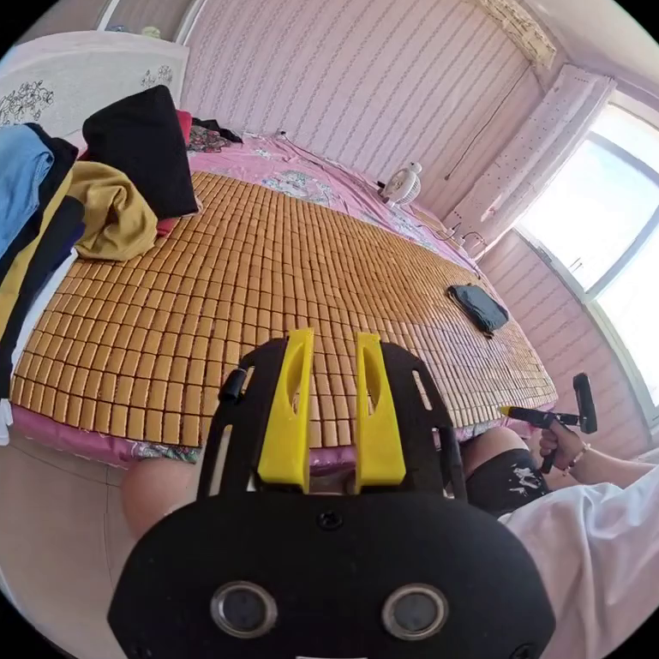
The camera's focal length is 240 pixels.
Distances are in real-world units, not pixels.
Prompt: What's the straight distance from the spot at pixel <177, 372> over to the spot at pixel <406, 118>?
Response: 198.0cm

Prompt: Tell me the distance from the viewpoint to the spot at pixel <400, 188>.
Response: 114.6cm

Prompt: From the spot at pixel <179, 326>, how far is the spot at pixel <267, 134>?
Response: 167.9cm

